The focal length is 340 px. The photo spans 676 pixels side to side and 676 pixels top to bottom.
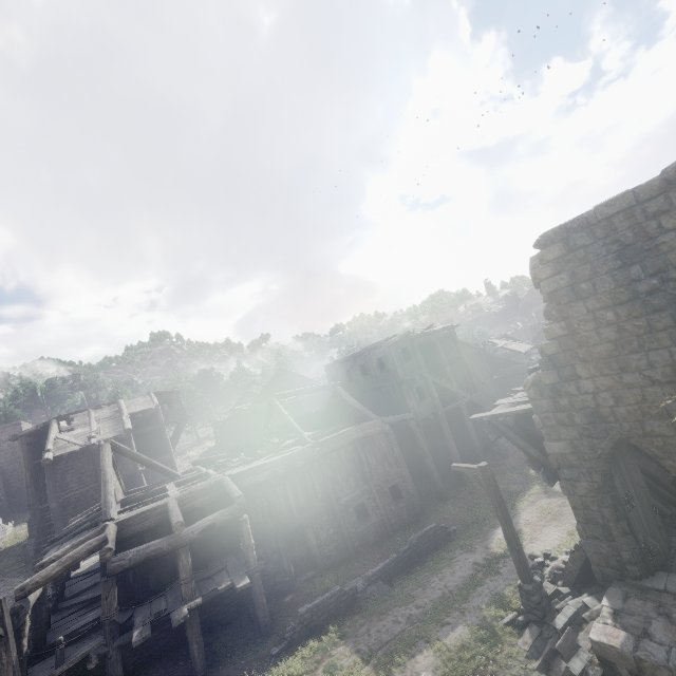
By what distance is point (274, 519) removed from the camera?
15930mm

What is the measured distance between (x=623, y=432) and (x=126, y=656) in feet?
58.9

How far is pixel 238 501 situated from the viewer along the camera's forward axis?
13.4 m

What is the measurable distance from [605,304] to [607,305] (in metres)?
0.05

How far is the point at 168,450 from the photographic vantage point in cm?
2861

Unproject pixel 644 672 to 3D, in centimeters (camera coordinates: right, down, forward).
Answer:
(668, 728, 736)

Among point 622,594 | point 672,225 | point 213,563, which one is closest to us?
point 672,225

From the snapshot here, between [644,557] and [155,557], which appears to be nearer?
[644,557]

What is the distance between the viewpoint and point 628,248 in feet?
26.4

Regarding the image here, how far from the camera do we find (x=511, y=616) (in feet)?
34.0

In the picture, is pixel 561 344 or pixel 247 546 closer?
pixel 561 344

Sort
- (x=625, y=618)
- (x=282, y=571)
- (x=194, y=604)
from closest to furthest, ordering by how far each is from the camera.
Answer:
(x=625, y=618) < (x=194, y=604) < (x=282, y=571)

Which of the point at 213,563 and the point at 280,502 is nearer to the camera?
the point at 213,563

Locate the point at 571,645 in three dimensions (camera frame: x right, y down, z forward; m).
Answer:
(5.96, 7.84, 8.61)

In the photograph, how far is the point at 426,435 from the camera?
24641 millimetres

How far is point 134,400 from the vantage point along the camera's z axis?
29.8 m

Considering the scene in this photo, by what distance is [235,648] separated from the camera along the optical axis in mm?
12148

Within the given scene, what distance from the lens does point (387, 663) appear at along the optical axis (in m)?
9.88

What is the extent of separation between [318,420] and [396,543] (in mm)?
11828

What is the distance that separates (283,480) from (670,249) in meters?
16.4

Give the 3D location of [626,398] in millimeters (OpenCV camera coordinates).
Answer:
(7345, 1544, 8594)

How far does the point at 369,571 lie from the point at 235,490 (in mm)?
6462

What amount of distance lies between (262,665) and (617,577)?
442 inches
